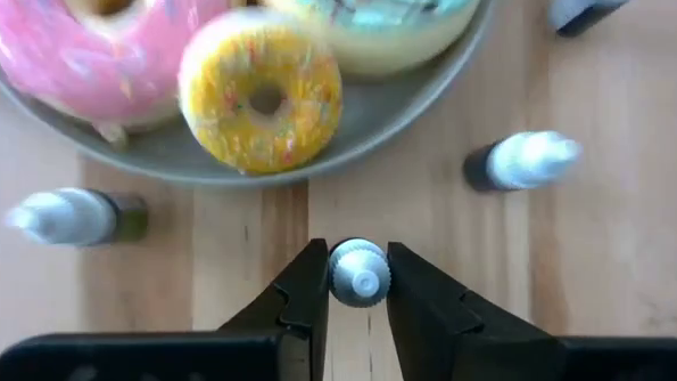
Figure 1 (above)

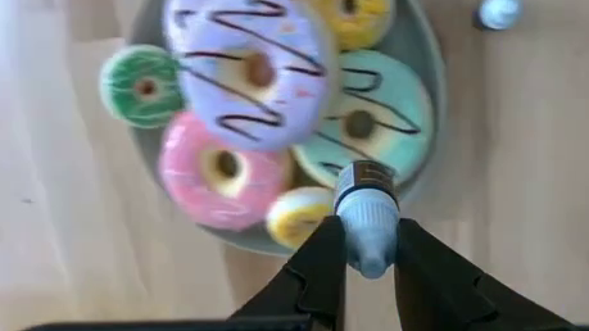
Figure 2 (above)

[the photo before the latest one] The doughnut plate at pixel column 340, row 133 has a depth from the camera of 5 in.
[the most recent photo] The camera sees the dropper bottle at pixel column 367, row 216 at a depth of 4 in.
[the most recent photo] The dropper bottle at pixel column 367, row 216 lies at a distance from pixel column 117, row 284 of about 12 in.
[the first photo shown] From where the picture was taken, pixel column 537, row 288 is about 6 in away.
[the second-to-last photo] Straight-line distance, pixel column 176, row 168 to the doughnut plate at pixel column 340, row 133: 2 in.
